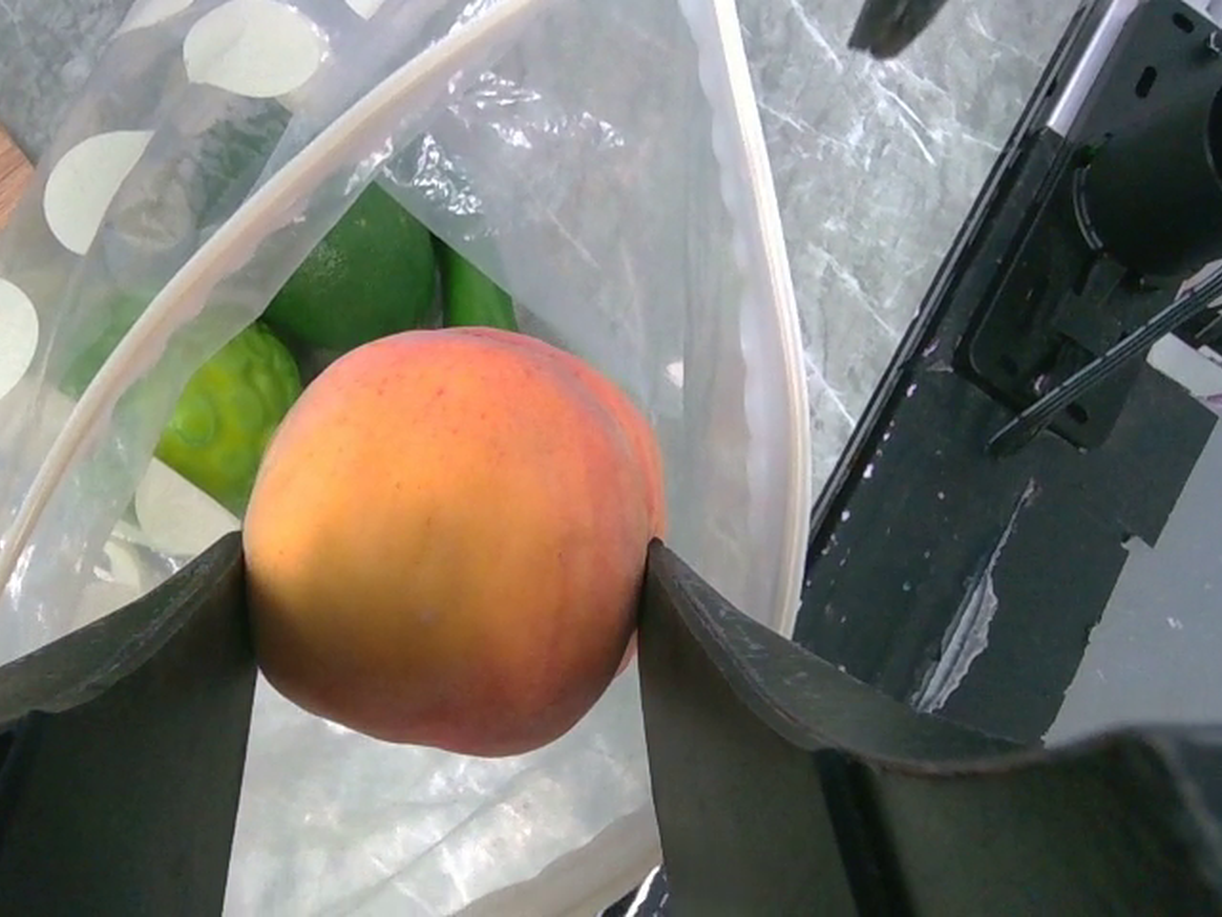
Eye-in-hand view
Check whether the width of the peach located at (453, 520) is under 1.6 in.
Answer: no
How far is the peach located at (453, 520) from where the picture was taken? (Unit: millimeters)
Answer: 113
